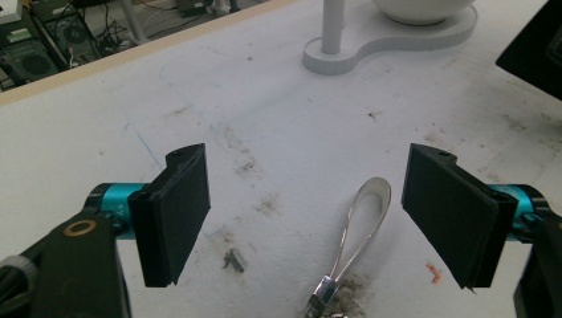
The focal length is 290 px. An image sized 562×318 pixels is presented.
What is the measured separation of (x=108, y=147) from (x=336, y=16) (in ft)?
0.784

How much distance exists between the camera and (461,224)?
7.8 cm

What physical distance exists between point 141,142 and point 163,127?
0.076ft

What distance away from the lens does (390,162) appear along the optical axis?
0.217 m

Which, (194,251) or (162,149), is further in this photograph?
(162,149)

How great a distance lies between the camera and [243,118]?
25.9 cm

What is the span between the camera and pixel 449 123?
0.795 feet

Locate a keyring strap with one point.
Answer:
(361, 229)

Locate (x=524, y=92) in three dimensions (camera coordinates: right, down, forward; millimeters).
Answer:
(227, -63, 266)

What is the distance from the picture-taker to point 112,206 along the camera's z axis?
0.078 meters

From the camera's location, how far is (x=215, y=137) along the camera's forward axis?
0.244 meters

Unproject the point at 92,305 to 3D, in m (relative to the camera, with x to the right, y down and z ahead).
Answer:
(-0.030, 0.023, 0.045)

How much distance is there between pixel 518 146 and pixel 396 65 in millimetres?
137

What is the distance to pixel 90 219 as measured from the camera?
0.068 meters

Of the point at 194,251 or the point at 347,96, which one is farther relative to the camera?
the point at 347,96

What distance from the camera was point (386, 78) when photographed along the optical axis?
28.9cm

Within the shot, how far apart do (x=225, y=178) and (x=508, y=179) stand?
0.202m

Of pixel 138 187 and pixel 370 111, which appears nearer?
pixel 138 187
